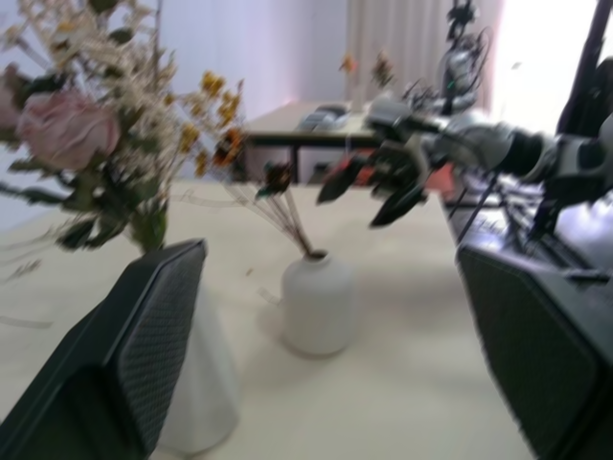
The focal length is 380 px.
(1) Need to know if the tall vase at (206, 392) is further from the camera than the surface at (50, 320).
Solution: No
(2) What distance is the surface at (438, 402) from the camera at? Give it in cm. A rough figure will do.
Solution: 33cm
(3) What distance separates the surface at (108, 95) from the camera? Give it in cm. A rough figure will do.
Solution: 20cm
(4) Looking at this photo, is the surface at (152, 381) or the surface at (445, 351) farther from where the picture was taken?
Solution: The surface at (445, 351)
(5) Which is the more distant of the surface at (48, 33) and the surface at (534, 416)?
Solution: The surface at (48, 33)
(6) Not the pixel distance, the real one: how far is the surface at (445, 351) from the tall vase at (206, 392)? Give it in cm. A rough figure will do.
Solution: 25cm
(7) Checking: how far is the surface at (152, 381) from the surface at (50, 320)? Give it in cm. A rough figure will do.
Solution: 48cm
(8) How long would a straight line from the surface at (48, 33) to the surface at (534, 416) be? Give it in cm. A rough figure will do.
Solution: 27cm
